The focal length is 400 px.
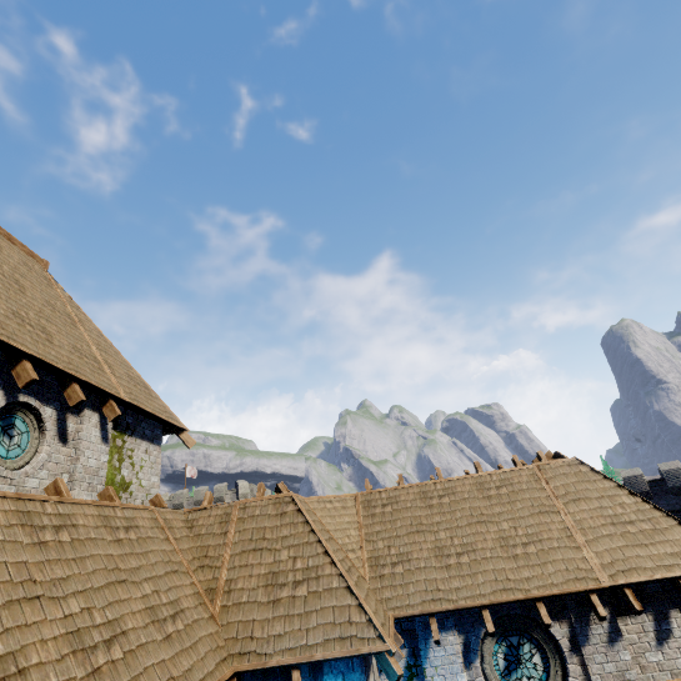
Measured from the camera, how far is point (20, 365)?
25.4 ft

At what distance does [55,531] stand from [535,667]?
439 inches

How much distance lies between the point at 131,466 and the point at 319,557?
19.9ft

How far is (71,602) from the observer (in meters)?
5.48

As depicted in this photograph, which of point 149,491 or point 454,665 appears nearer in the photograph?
point 454,665

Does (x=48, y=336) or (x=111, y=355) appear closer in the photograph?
(x=48, y=336)

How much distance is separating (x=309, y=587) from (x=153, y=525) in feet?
12.2

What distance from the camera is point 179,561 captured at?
8.75m

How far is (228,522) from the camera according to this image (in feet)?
33.7

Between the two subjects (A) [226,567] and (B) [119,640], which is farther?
(A) [226,567]

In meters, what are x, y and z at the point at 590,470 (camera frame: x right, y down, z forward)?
(7.86, 4.10, 12.55)

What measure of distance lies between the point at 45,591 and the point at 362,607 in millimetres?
5549

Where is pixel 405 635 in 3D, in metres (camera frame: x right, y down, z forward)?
(1.68, 7.61, 10.28)

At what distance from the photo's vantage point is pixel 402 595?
34.2 feet

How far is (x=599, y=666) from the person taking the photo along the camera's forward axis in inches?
372

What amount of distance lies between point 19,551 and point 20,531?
36 cm

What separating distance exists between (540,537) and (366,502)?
5054 millimetres

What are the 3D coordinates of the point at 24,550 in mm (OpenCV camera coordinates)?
(-4317, 2876, 5453)

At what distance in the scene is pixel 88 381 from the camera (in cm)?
932

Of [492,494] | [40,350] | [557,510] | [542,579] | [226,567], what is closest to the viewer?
[40,350]

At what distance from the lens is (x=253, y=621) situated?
8.20 meters

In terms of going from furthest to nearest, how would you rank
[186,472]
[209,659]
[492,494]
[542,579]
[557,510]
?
[186,472] > [492,494] > [557,510] > [542,579] > [209,659]

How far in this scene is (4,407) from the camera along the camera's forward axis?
784 cm
